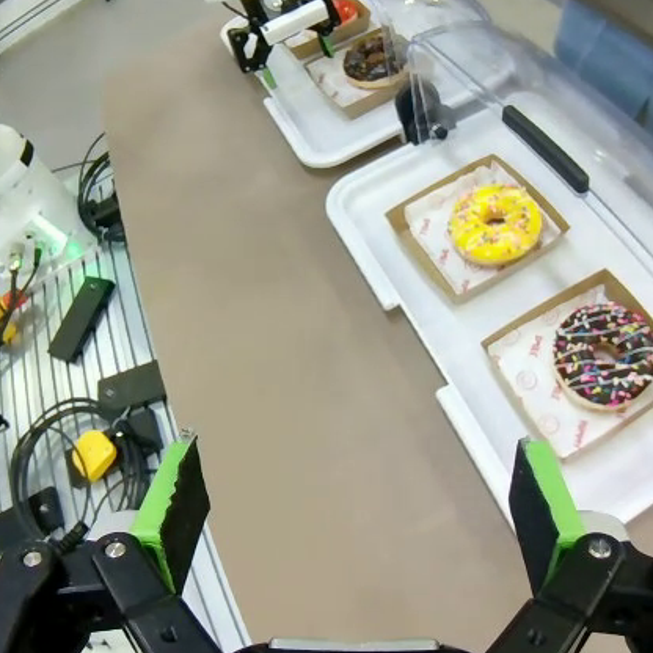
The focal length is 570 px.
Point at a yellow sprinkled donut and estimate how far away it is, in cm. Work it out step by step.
Location: (495, 225)
Opposite edges: (449, 225), (540, 225)
Span in pixels = 540 - 449 = 91 px
True span: about 9.2 cm
Distance = focal length * true span / span in pixels = 570 * 9.2 / 91 = 57.6 cm
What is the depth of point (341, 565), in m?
0.45
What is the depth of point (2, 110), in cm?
298.1
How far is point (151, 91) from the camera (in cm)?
91.0
